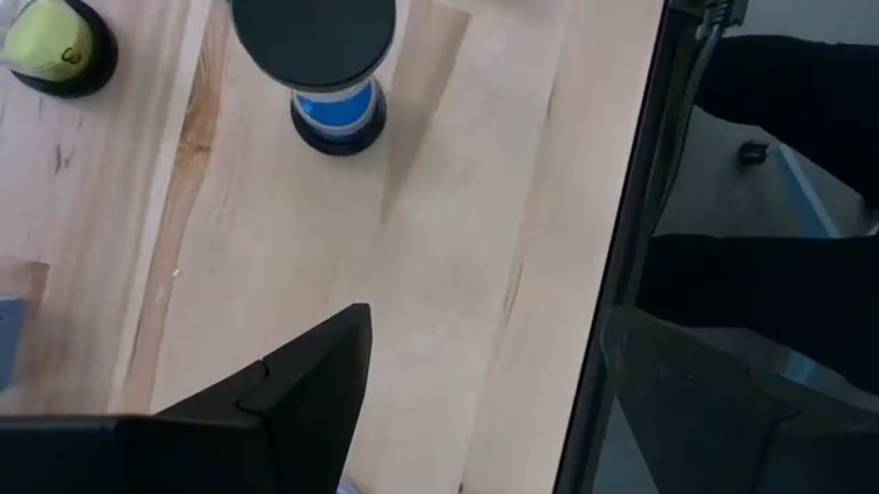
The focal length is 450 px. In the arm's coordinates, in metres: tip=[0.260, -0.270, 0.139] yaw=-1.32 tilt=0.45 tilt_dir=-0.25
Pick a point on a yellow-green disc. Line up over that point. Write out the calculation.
Yellow-green disc: pixel (54, 40)
Where the gripper would land: (409, 298)
Error right in the image ≈ -0.153 m
Error up in the image ≈ 0.111 m
Image right, in the arm's axes = (cos(yaw), sin(yaw)) = (cos(-1.32), sin(-1.32)) = (0.248, -0.969)
Image up, in the arm's axes = (-sin(yaw), cos(yaw)) = (0.969, 0.248)
Move = error right × image right + error up × image up = -0.153 × (0.248, -0.969) + 0.111 × (0.969, 0.248) = (0.070, 0.176) m
Target = tip + move = (0.260, -0.270) + (0.070, 0.176) = (0.330, -0.094) m
Distance to move = √(0.070² + 0.176²) = 0.189 m
Lined up before moving (within 0.02 m)? 0.189 ≥ 0.02, so no
